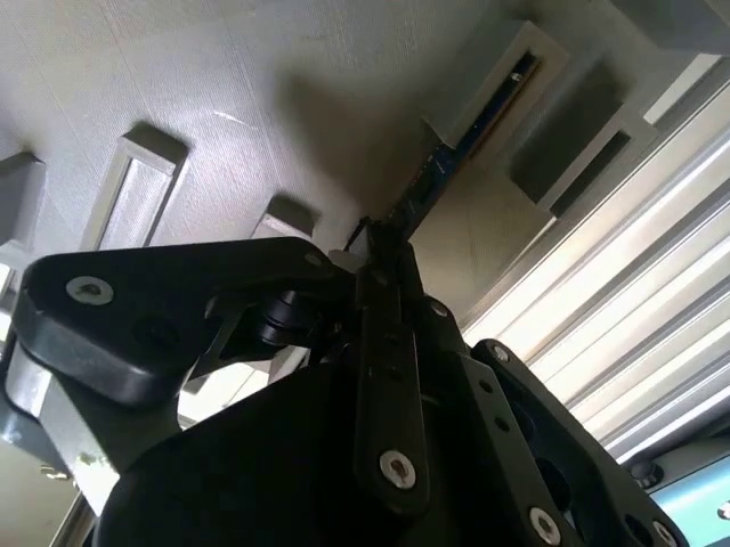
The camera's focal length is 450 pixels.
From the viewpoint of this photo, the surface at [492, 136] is 13.6 centimeters away.
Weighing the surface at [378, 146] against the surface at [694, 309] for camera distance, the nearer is the surface at [378, 146].
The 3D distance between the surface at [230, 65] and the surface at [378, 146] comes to 5.0 centimeters.
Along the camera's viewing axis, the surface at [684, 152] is 15.7 centimeters out.
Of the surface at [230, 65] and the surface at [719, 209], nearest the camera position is the surface at [230, 65].
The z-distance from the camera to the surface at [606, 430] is 23.3 centimeters.
